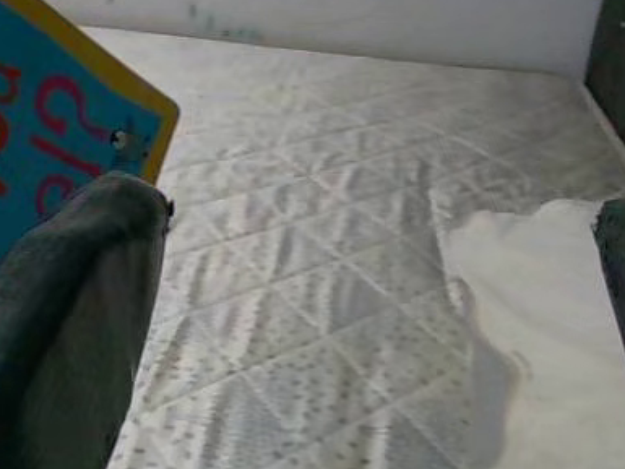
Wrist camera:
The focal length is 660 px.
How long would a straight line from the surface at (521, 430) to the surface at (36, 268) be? ~17.3 in
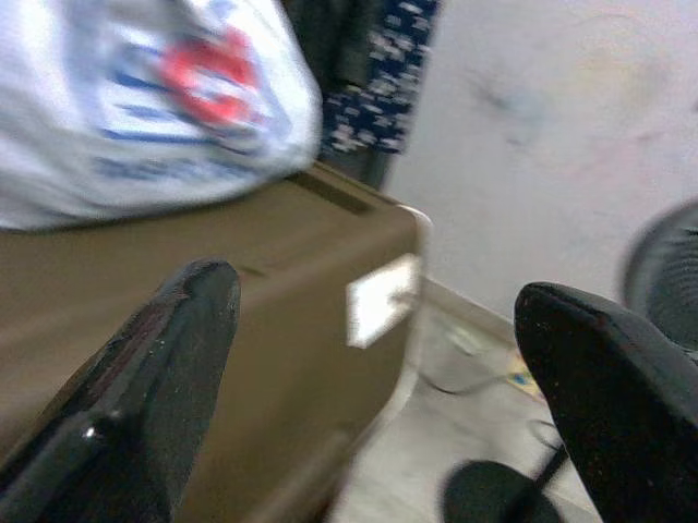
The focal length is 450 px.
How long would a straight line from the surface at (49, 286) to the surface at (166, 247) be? ~2.8 in
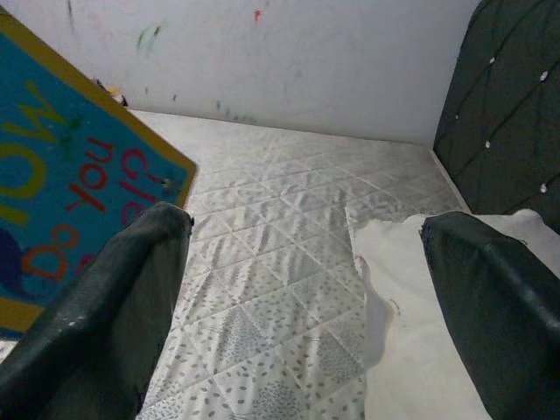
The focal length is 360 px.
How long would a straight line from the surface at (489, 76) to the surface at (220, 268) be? ~33.3 in
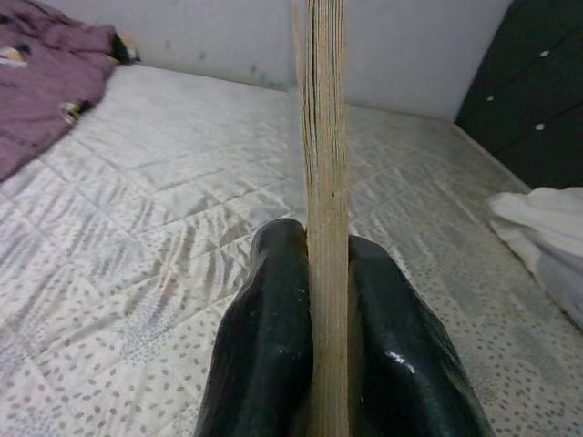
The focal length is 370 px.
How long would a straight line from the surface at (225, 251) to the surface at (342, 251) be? ~22.1 in
